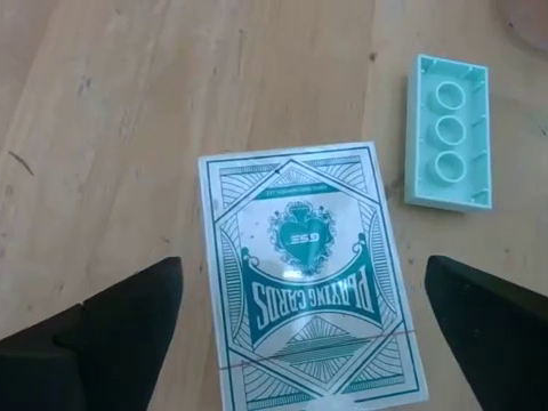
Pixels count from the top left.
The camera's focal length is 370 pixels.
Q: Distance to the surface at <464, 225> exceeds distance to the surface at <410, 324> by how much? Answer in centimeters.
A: 3.2
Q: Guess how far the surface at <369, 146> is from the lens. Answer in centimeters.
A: 14.0
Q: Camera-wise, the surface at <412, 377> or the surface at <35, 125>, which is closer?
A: surface at <412, 377>
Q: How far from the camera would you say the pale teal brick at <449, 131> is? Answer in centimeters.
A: 15.4
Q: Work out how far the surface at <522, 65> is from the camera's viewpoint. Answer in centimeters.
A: 18.1
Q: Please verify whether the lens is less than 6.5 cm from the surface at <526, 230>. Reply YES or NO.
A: NO
